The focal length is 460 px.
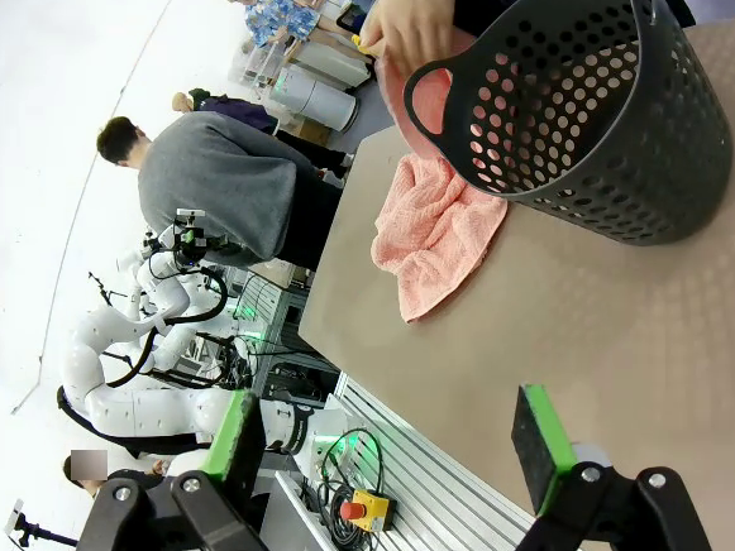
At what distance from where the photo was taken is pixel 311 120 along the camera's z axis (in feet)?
15.698

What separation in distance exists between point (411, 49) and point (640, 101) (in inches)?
11.68

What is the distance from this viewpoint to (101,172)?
3758mm

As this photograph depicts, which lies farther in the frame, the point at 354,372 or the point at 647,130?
the point at 354,372

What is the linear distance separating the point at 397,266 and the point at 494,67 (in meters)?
0.416

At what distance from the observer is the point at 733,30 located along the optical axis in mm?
341

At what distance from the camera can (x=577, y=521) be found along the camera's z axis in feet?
0.312

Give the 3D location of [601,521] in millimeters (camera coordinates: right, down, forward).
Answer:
(64, 68, 102)

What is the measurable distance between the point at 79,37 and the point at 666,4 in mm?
4850

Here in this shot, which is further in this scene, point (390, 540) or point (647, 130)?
point (390, 540)

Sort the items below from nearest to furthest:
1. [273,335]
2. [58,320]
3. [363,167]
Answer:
[363,167] → [273,335] → [58,320]

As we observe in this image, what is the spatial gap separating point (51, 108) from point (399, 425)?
4.379 meters

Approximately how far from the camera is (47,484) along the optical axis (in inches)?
109.01

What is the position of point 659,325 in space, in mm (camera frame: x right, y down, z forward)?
(281, 48, 377)

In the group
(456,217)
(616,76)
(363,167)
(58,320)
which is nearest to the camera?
(616,76)

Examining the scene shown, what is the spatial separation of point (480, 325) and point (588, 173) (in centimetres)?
36.6

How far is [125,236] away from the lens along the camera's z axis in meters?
3.937

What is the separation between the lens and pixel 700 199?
1.054 ft

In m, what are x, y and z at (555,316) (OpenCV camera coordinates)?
(0.220, 0.048, 0.504)

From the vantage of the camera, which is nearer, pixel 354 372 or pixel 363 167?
pixel 354 372

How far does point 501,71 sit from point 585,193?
20.9cm

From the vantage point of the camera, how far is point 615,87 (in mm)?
442

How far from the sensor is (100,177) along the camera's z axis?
375.6 centimetres
